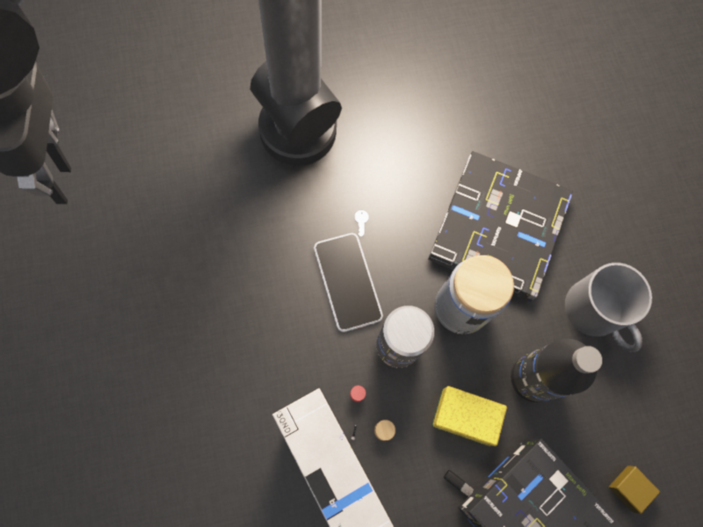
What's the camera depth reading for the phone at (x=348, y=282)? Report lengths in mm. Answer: 943 mm
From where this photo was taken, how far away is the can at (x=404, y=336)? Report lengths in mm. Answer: 808 mm
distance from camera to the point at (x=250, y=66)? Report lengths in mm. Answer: 1051 mm
